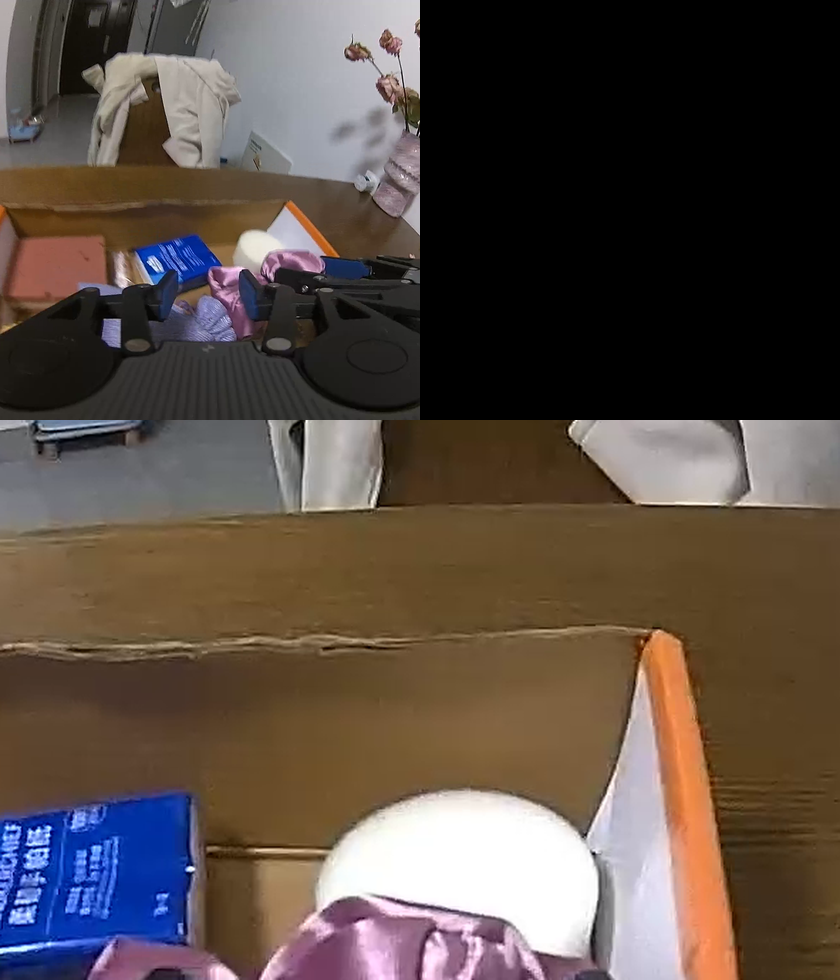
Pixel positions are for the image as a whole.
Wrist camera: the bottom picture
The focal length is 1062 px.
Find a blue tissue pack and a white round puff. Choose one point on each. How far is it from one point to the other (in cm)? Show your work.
Blue tissue pack: pixel (68, 877), depth ≈ 24.0 cm
White round puff: pixel (466, 857), depth ≈ 22.5 cm
Gap across the image ≈ 9.2 cm
Depth gap = 24.0 - 22.5 = 1.5 cm
Distance = √(gap across the image² + depth gap²) = √(9.2² + 1.5²) = 9.3 cm
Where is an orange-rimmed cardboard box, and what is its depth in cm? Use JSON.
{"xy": [125, 711], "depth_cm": 25.4}
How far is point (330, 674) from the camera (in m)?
0.24
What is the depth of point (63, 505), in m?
2.31
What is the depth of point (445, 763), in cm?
24.9
